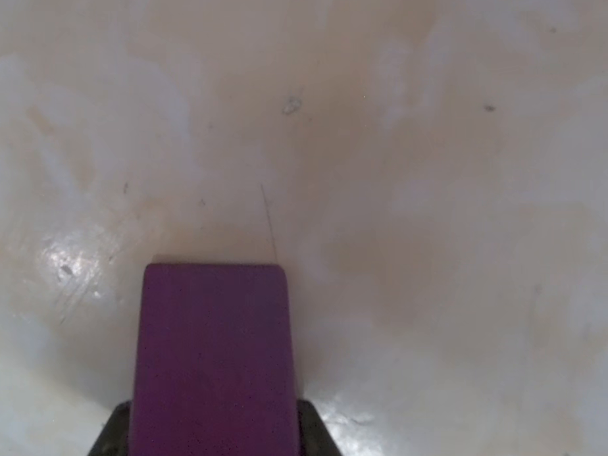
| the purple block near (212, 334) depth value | 3 in |
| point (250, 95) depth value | 3 in |
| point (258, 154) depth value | 3 in |
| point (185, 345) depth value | 3 in |
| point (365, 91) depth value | 3 in |
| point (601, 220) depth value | 4 in |
